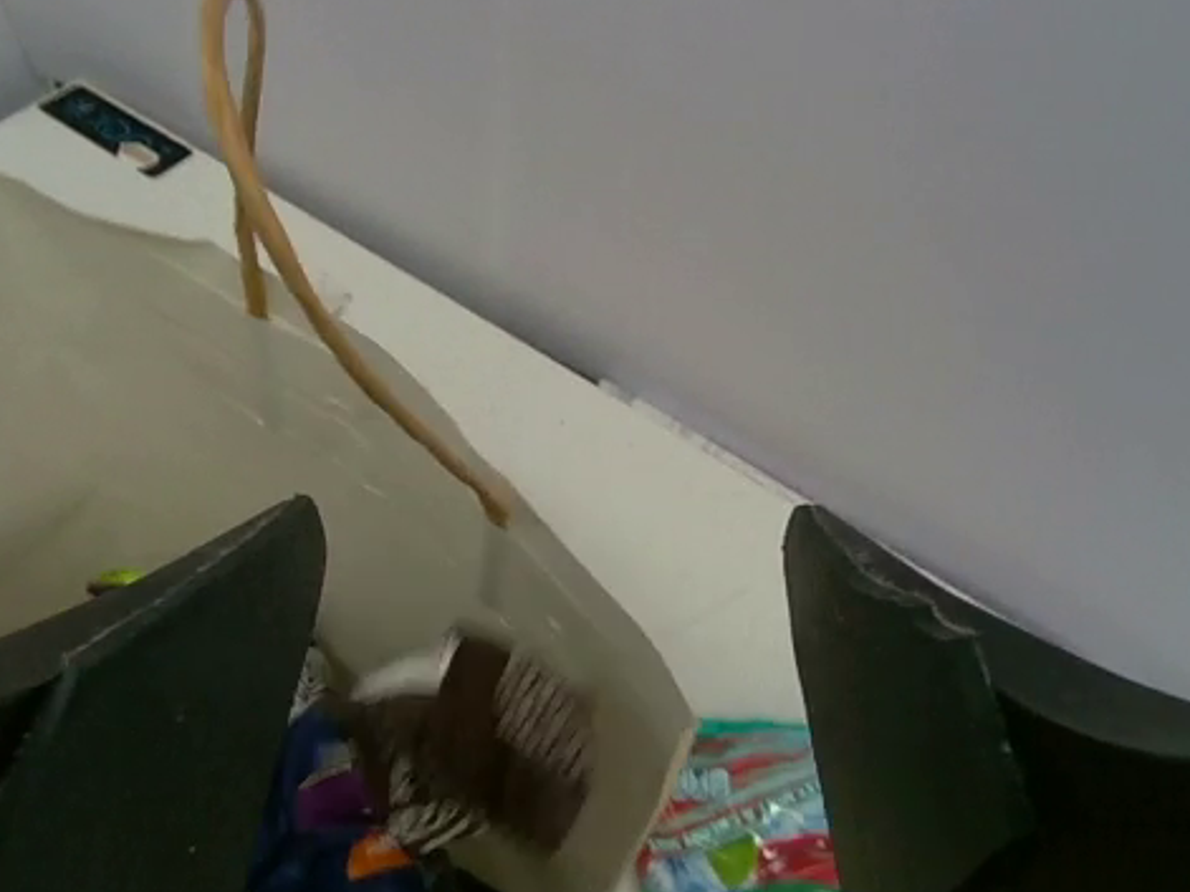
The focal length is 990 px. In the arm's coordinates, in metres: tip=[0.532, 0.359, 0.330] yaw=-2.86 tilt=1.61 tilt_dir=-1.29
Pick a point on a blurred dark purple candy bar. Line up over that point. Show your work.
Blurred dark purple candy bar: pixel (493, 746)
Spot straight below the gripper: (526, 789)
Error right in the picture: about -0.008 m
Error up in the picture: about 0.011 m
Picture right, in the arm's axes = (cos(yaw), sin(yaw)) = (cos(-2.86), sin(-2.86)) = (-0.961, -0.278)
Picture up, in the arm's axes = (-sin(yaw), cos(yaw)) = (0.278, -0.961)
Move = error right * picture right + error up * picture up = -0.008 * (-0.961, -0.278) + 0.011 * (0.278, -0.961) = (0.011, -0.008) m
Goal = tip + move = (0.532, 0.359) + (0.011, -0.008) = (0.543, 0.351) m
Distance to move = sqrt(0.011^2 + (-0.008)^2) = 0.014 m
Lined up to begin with (within 0.02 m)? 0.014 < 0.02, so yes
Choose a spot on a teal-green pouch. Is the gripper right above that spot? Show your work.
Teal-green pouch: pixel (754, 885)
Spot straight below the gripper: (526, 789)
Error right in the picture: about 0.092 m
Error up in the picture: about 0.029 m (measured parallel to the ground, though from here the point appears below the landing spot)
Picture right, in the arm's axes = (cos(yaw), sin(yaw)) = (cos(-2.86), sin(-2.86)) = (-0.961, -0.278)
Picture up, in the arm's axes = (-sin(yaw), cos(yaw)) = (0.278, -0.961)
Move = error right * picture right + error up * picture up = 0.092 * (-0.961, -0.278) + 0.029 * (0.278, -0.961) = (-0.080, -0.053) m
Goal = tip + move = (0.532, 0.359) + (-0.080, -0.053) = (0.452, 0.306) m
Distance to move = sqrt((-0.080)^2 + (-0.053)^2) = 0.096 m
Lined up (within 0.02 m)? 0.096 >= 0.02, so no
